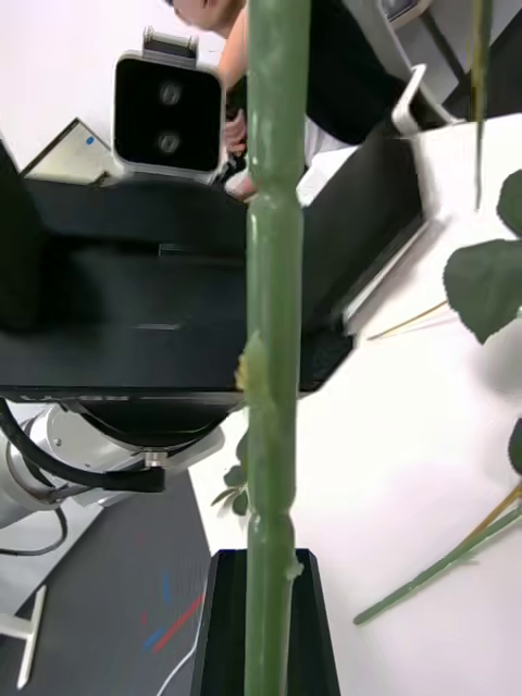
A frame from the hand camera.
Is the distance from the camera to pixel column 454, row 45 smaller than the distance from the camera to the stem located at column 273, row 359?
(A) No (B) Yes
A
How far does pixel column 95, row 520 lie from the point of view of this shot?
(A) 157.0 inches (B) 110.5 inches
B
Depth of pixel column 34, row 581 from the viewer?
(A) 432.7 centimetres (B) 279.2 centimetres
B
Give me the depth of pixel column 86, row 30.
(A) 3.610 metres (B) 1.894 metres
B
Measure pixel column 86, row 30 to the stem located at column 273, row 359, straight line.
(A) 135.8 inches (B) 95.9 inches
B
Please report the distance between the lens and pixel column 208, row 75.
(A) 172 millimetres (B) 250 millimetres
A
